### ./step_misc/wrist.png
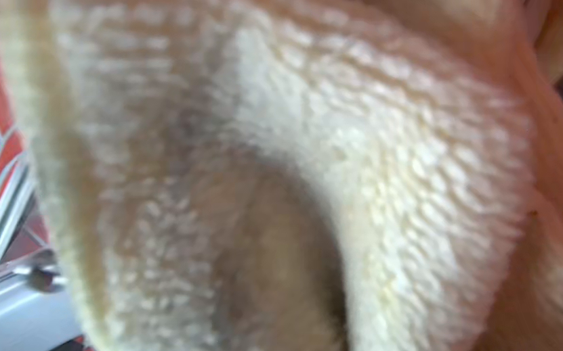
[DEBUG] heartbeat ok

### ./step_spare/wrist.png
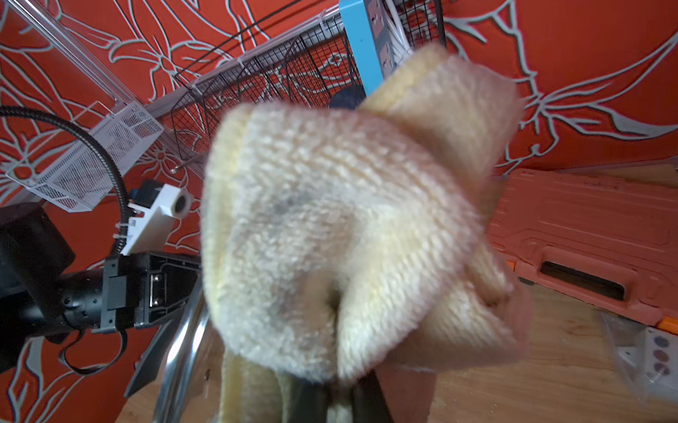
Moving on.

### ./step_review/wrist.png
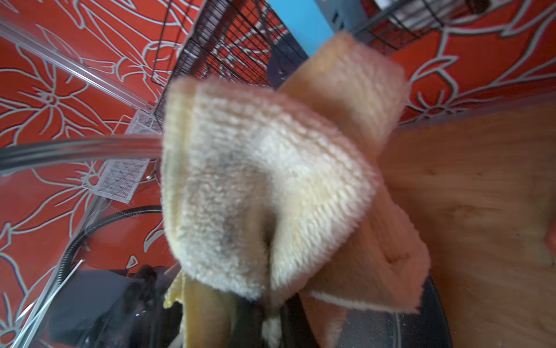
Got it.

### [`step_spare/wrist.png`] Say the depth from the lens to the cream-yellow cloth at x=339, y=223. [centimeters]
6 cm.

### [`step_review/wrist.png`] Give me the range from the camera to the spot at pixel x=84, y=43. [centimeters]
51 cm.

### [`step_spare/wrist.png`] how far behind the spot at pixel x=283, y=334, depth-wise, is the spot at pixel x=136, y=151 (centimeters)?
58 cm.

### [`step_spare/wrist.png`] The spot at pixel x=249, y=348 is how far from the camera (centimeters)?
7 cm.

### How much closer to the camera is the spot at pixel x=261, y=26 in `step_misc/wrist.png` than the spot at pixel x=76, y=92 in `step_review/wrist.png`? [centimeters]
57 cm.

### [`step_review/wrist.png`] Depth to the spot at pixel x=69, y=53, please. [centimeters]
58 cm.

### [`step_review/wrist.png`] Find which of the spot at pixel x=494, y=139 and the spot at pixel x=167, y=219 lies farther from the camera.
The spot at pixel x=494, y=139.

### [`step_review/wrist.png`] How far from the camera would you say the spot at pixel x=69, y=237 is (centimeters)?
59 cm.

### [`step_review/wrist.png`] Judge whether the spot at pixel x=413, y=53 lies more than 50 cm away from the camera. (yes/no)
No.

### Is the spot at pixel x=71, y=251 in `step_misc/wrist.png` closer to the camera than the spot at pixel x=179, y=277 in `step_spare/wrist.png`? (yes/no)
Yes.

